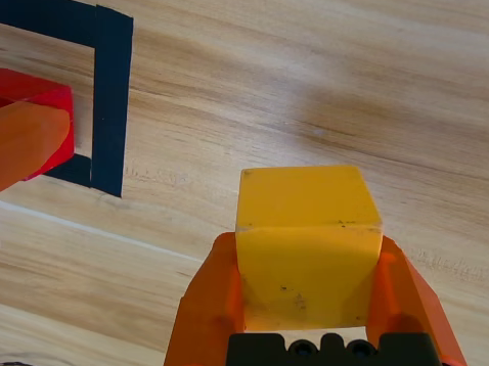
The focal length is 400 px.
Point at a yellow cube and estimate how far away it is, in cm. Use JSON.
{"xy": [308, 221], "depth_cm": 11.6}
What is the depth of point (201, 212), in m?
0.242
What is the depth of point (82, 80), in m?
0.217
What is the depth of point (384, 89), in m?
0.197
